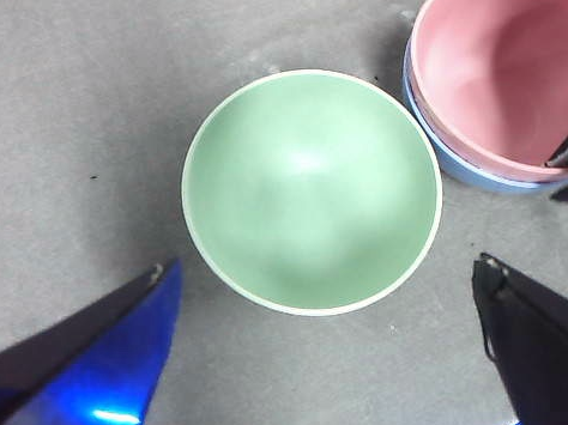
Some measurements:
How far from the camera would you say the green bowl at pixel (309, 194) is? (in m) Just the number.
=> 0.39
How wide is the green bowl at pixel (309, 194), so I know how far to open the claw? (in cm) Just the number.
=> 15
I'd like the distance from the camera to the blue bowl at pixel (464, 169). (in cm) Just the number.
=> 34
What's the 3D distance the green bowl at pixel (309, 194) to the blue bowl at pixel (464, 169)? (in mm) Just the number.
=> 113
